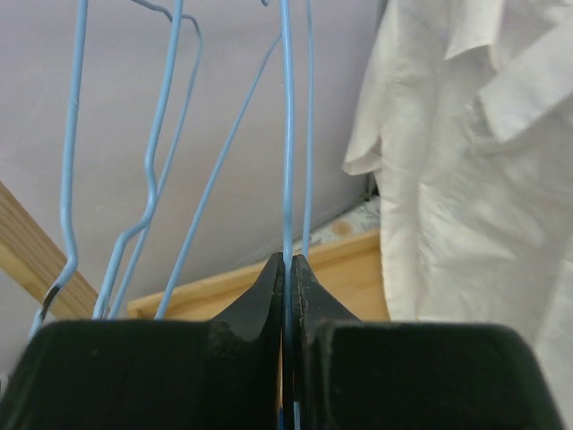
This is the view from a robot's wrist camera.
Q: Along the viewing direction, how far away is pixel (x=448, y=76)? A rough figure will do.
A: About 14 in.
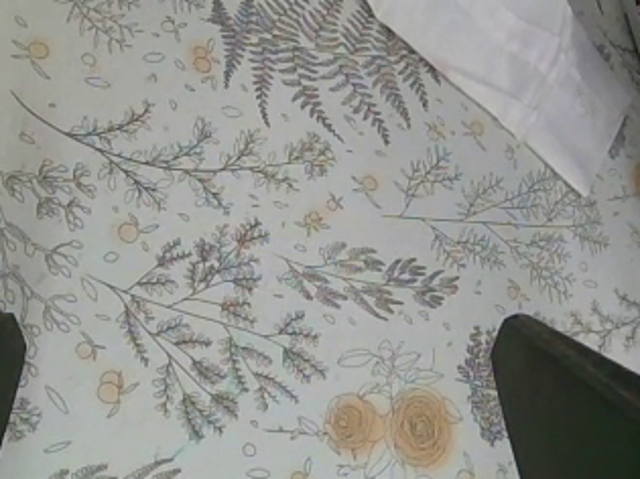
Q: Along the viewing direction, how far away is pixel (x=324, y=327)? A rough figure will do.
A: About 15 in.
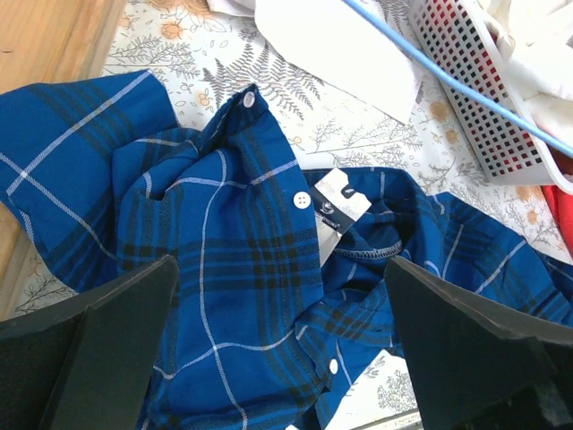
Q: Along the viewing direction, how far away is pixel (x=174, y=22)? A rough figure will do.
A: About 14 in.
